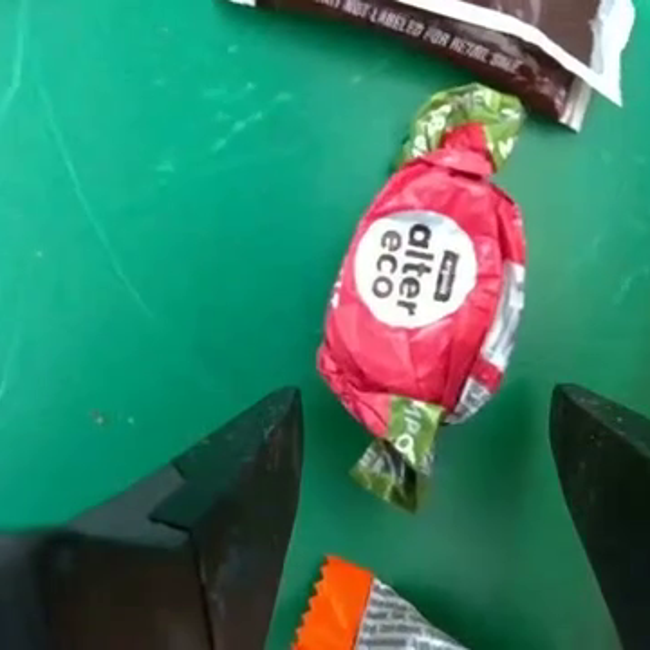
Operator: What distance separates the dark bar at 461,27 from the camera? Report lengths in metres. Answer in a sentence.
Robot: Seen from the camera, the dark bar at 461,27 lies at a depth of 0.105 m.
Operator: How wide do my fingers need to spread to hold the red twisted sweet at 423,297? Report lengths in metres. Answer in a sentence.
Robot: To grasp the red twisted sweet at 423,297, the gripper must open about 0.031 m.
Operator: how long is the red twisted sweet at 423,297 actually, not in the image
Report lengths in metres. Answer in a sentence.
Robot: Judging from the image, the red twisted sweet at 423,297 is about 0.074 m long.
